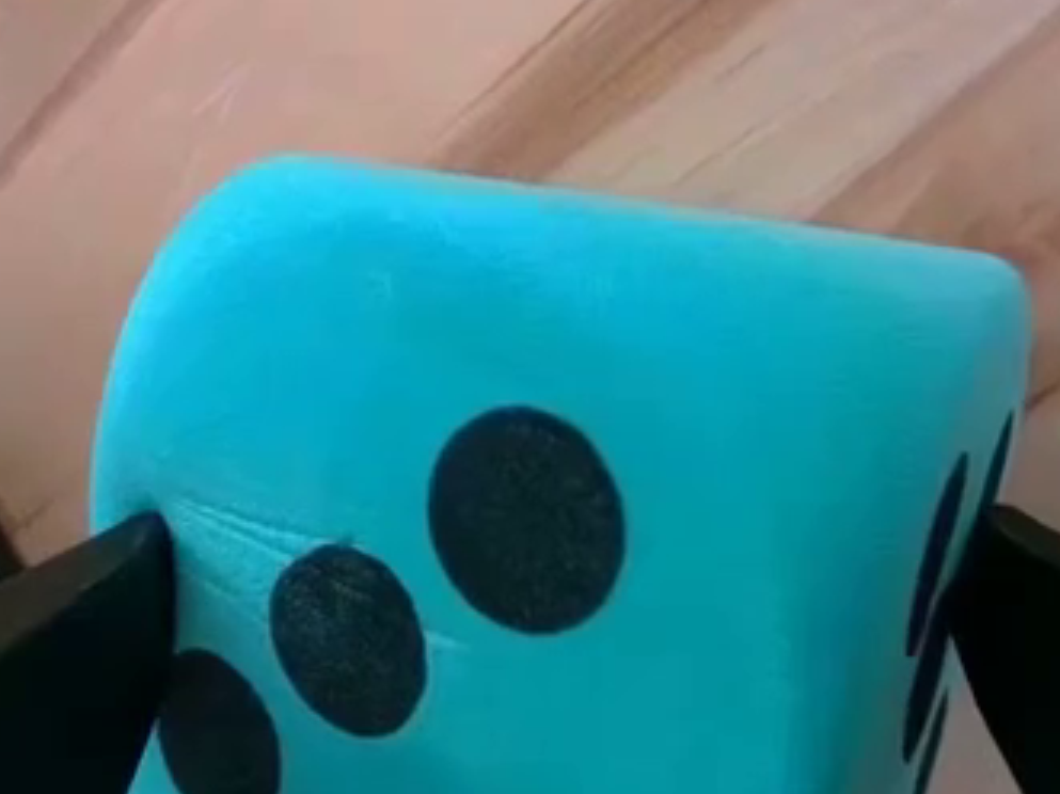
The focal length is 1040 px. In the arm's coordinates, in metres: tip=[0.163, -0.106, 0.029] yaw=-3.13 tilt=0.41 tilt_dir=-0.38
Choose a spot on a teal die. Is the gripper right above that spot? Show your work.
Teal die: at (555, 584)
Spot straight below the gripper: (566, 552)
Gap right in the image ~ 0.008 m
Gap up in the image ~ 0.009 m (as if seen from straight overhead; perspective puts the point's pixel below the landing spot)
Image right, in the arm's axes = (cos(yaw), sin(yaw)) = (cos(-3.13), sin(-3.13)) = (-1.000, -0.012)
Image up, in the arm's axes = (-sin(yaw), cos(yaw)) = (0.012, -1.000)
Move = gap right * image right + gap up * image up = 0.008 * (-1.000, -0.012) + 0.009 * (0.012, -1.000) = (-0.008, -0.009) m
New position = tip + move = (0.163, -0.106) + (-0.008, -0.009) = (0.155, -0.115) m
Distance to move = sqrt((-0.008)**2 + (-0.009)**2) = 0.012 m
Lined up (within 0.02 m)? 0.012 < 0.02, so yes
